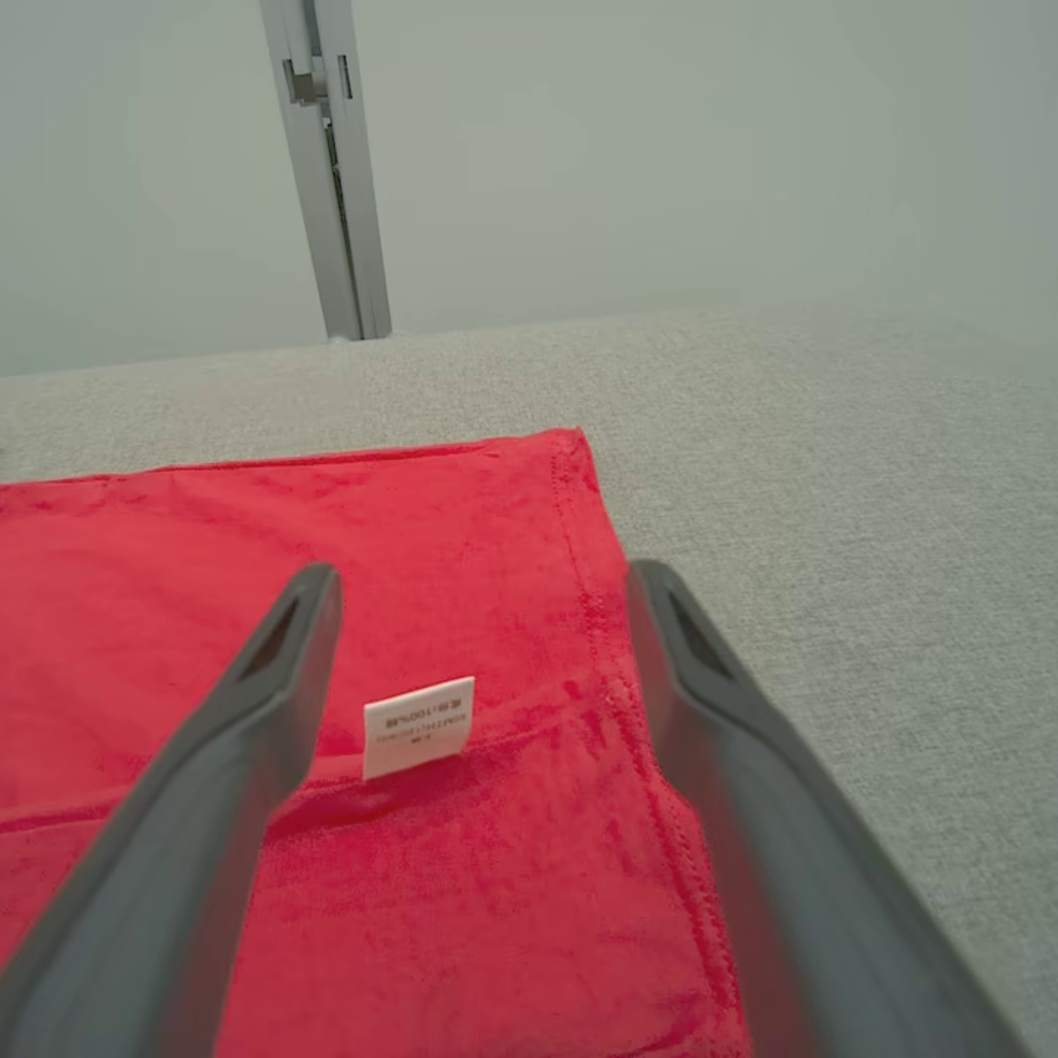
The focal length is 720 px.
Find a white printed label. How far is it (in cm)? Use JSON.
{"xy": [415, 722], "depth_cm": 16.9}
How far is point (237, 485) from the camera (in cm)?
30.3
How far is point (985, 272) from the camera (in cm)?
75.9
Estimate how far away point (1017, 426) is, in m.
0.327
